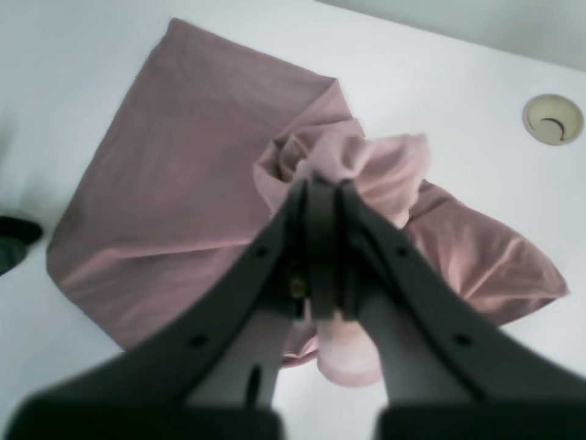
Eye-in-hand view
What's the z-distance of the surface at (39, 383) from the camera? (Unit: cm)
36 centimetres.
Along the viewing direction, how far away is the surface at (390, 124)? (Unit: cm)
38 centimetres.
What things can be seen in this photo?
A mauve cloth, a white table with a round beige grommet, a black gripper and a dark object at the left edge.
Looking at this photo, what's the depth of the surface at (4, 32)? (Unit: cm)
51 centimetres.
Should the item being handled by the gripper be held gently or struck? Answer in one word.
Gently
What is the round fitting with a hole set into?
The white tabletop
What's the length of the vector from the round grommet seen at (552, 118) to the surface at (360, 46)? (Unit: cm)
25 centimetres.
